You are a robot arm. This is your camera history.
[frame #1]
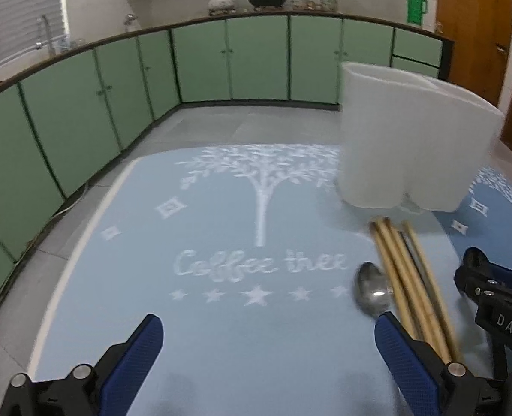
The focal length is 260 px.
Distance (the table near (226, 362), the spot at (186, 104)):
2.369 m
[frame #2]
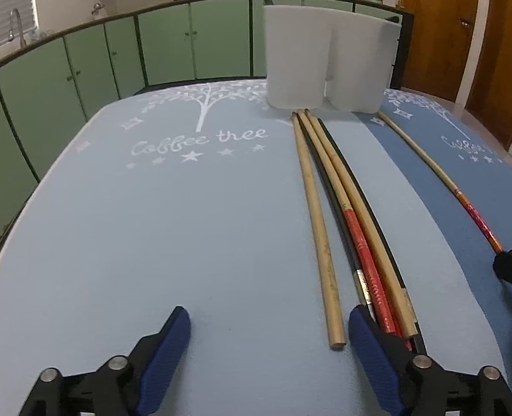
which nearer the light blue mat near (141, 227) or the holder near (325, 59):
the light blue mat
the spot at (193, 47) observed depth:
1.810 m
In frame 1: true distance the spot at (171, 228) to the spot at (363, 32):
1.934 m
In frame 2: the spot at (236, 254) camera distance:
0.147 m
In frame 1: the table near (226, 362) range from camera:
0.138 m
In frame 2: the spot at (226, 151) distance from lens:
0.224 m
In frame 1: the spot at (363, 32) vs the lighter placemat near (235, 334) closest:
the lighter placemat near (235, 334)
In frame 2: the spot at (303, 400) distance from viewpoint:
0.088 m
